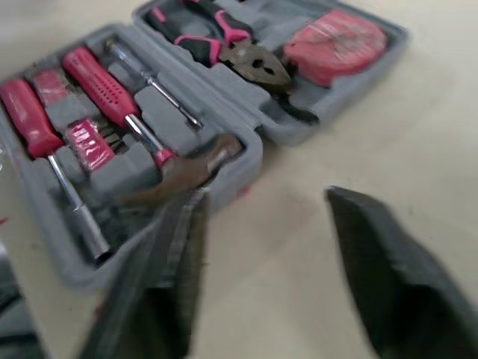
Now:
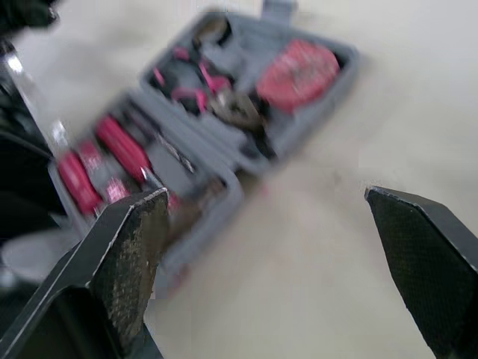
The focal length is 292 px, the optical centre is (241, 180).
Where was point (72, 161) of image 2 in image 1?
[22, 89]
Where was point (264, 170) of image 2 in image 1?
[292, 137]
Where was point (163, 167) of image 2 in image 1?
[157, 117]
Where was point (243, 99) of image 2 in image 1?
[268, 56]
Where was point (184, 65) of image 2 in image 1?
[193, 10]
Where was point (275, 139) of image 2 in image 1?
[309, 104]
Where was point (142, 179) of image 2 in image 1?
[127, 128]
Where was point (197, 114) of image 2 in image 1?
[207, 64]
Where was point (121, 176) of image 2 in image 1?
[95, 119]
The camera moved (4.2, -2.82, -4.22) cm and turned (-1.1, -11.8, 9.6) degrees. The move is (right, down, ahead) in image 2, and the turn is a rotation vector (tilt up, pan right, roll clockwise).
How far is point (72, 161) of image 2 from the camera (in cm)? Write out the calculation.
Match in image 1: (22, 89)
Lens distortion: small
With the camera's turn undone = (22, 89) rotated by (1.1, 11.8, -9.6) degrees = (93, 123)
Shift in y = 123 − 161 = -38 px
Pixels from centre = 123 − 180 = -57 px
Depth = (focal length × move down − pixels from centre × move ahead) / shift = (292 × (-2.82) − (-57) × (-4.22)) / (-38) = (-823.44 − 240.54) / (-38) = -1063.98 / (-38) = 28.0 cm
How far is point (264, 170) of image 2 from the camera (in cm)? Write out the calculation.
Match in image 1: (292, 137)
Lens distortion: small
With the camera's turn undone = (292, 137) rotated by (1.1, 11.8, -9.6) degrees = (348, 115)
Shift in x = 348 − 264 = 84 px
Pixels from centre = 348 − 241 = 107 px
Depth = (focal length × move right − pixels from centre × move ahead) / shift = (292 × 4.2 − 107 × (-4.22)) / 84 = (1226.4 − (-451.54)) / 84 = 1677.94 / 84 = 20.0 cm
